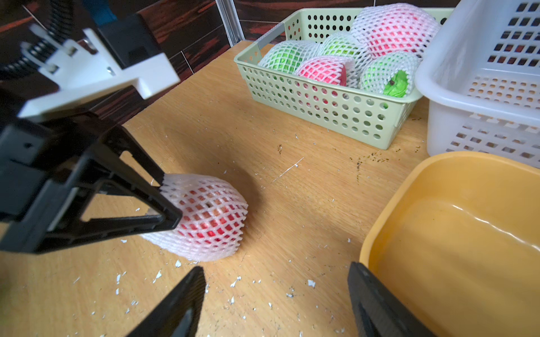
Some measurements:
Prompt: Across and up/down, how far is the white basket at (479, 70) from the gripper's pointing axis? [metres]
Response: right: 0.308m, then up: 0.082m

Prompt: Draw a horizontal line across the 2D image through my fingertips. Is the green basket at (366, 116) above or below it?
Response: above

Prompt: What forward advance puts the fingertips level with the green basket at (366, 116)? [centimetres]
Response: 17.3cm

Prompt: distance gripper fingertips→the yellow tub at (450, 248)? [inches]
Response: 7.3in

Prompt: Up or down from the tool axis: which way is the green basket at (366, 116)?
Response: up

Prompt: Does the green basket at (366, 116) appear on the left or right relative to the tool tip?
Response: right

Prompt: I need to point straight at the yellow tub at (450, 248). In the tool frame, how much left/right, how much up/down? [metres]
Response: right: 0.164m, then down: 0.054m

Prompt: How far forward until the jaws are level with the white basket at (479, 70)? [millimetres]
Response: 255mm

